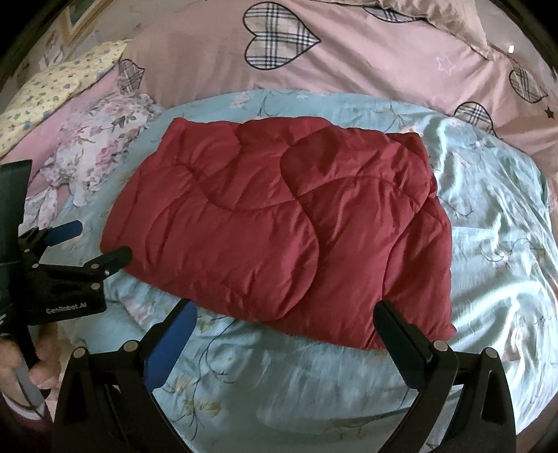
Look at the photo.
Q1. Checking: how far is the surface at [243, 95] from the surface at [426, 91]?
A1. 50.4 cm

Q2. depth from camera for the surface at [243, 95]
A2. 49.9 cm

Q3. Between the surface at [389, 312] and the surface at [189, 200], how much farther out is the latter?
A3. 15.0 cm

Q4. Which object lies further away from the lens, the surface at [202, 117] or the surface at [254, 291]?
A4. the surface at [202, 117]

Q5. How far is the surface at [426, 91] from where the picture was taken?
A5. 37.1 cm

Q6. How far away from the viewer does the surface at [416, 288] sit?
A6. 16.4 cm

